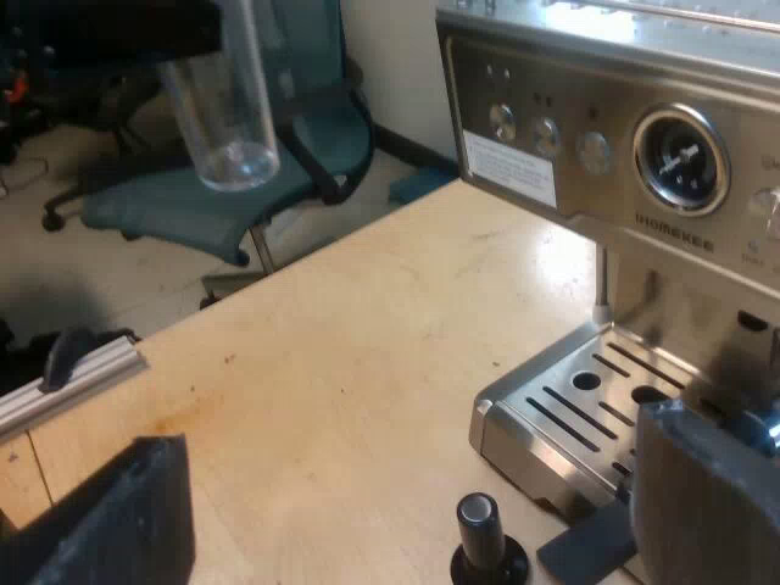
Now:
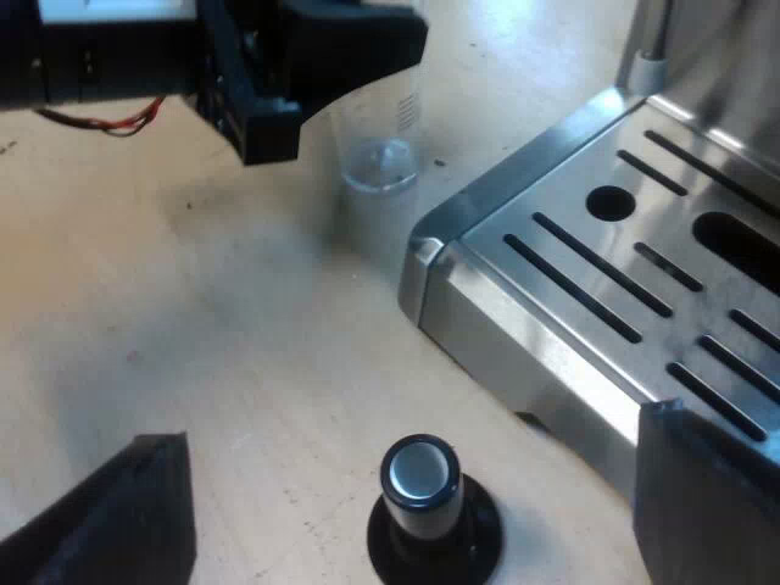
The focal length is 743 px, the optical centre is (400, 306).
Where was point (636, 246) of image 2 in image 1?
[600, 403]
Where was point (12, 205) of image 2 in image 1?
[234, 391]
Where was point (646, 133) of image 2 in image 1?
[608, 344]
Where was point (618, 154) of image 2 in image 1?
[592, 355]
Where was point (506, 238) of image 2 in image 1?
[528, 399]
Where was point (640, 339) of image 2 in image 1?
[599, 451]
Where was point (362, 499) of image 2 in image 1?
[446, 552]
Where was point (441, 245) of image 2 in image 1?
[491, 404]
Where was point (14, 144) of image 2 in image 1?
[233, 356]
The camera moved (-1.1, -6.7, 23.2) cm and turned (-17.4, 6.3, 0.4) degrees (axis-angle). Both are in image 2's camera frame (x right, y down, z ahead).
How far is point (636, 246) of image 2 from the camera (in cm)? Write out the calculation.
Match in image 1: (600, 403)
Lens distortion: small
Without the rotation = (600, 403) rotated by (17.4, -6.3, -0.4) degrees = (515, 175)
Parallax in x = 515 - 636 = -121 px
Pixels from centre = 515 - 400 = 115 px
Depth = (focal length · move right - pixels from centre · move ahead) / parallax = (743 · (-1.1) - 115 · 23.2) / (-121) = (-817.3 - 2668) / (-121) = -3485.3 / (-121) = 28.8 cm
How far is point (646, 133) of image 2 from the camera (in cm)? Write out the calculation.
Match in image 1: (608, 344)
Lens distortion: small
Without the rotation = (608, 344) rotated by (17.4, -6.3, -0.4) degrees = (526, 115)
Parallax in x = 526 - 646 = -120 px
Pixels from centre = 526 - 400 = 126 px
Depth = (focal length · move right - pixels from centre · move ahead) / parallax = (743 · (-1.1) - 126 · 23.2) / (-120) = (-817.3 - 2923.2) / (-120) = -3740.5 / (-120) = 31.2 cm
